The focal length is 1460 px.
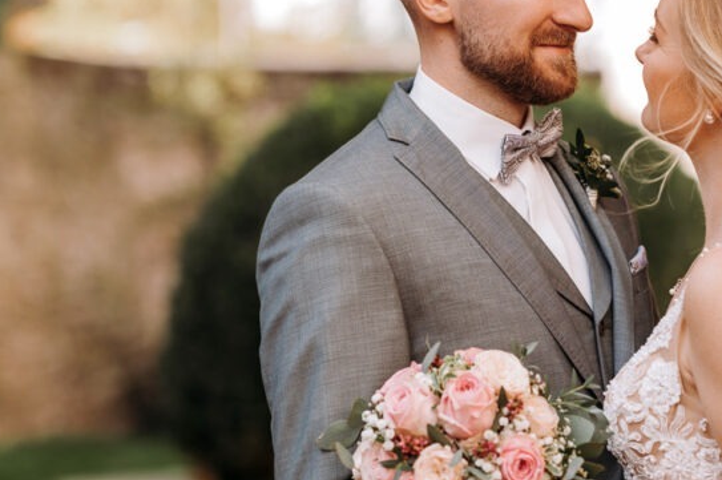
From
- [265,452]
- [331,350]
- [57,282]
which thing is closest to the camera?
[331,350]

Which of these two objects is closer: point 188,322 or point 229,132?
point 188,322

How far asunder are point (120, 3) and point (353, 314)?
15.5 metres

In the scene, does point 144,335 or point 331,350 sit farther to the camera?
point 144,335

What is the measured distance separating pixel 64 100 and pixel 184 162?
140cm

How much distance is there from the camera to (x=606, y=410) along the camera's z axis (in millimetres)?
2437

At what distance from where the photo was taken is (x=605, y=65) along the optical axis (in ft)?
50.7

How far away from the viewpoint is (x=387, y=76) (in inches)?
494

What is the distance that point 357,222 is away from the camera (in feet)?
7.87

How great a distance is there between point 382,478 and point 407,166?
64 cm

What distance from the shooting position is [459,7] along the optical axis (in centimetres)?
261

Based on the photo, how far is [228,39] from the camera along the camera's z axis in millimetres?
16280

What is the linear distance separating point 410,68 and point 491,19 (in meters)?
13.1

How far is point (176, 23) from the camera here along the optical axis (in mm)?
16698

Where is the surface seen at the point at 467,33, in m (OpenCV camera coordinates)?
(0.19, -0.37, 2.61)

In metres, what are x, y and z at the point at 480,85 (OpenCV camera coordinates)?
(0.22, -0.28, 2.65)

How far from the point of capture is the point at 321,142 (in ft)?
31.9

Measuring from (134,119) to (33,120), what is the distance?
1071mm

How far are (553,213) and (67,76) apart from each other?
13.4 m

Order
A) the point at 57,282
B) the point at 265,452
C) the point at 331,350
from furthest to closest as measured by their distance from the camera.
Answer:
the point at 57,282, the point at 265,452, the point at 331,350

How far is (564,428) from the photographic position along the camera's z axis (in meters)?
2.18

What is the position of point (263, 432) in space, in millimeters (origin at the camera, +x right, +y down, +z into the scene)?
(-655, 1304, 9925)

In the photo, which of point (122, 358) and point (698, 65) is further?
point (122, 358)
